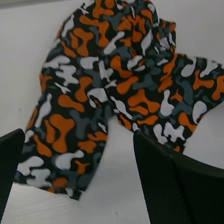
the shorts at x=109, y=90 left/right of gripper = right
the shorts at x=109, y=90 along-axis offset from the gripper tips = 8 in
